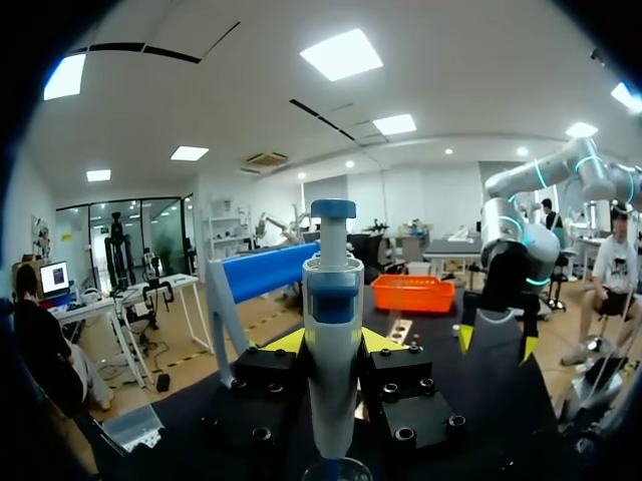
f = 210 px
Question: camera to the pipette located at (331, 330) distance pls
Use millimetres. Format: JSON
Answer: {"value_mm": 87}

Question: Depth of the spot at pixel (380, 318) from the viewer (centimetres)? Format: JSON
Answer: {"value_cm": 65.5}

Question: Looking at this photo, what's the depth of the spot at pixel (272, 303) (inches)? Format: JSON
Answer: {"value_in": 119.2}

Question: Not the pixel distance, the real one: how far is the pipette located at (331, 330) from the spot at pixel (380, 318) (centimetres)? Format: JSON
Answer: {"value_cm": 61.8}

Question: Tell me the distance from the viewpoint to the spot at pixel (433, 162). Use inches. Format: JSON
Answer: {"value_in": 184.4}

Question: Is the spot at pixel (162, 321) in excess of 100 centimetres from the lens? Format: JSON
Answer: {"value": true}

